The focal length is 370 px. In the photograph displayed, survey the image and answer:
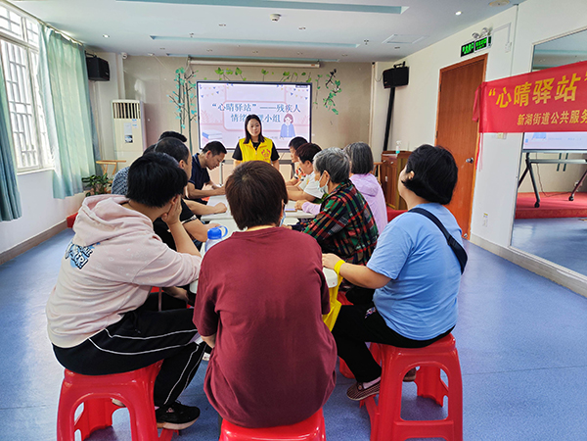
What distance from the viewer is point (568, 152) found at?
3.86 metres

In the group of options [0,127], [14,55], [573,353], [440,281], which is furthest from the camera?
[14,55]

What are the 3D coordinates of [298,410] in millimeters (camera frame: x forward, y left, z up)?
(979, -14, -495)

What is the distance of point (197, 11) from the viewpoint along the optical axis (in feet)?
13.4

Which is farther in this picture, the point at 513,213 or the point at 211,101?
the point at 211,101

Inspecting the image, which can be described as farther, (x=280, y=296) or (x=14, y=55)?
(x=14, y=55)

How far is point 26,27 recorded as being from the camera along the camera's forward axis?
4.38 meters

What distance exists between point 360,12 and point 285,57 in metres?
2.65

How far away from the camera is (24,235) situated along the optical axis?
13.3 ft

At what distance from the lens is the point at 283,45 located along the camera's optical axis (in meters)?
5.72

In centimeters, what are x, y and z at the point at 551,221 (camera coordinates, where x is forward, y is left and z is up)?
(456, -314, -2)

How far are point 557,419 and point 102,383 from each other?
1885mm

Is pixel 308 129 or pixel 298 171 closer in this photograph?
pixel 298 171

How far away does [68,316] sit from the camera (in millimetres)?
1191

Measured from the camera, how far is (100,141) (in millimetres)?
6465

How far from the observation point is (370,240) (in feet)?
6.08

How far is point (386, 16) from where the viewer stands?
13.7 feet

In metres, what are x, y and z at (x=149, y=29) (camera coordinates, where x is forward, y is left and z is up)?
(4.80, 1.85, 2.44)

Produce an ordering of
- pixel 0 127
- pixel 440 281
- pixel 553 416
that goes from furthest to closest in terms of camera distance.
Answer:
1. pixel 0 127
2. pixel 553 416
3. pixel 440 281

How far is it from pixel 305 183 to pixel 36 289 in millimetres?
2382

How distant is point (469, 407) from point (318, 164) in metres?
1.35

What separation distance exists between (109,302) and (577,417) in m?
2.02

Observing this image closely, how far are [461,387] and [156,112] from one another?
6.60 m
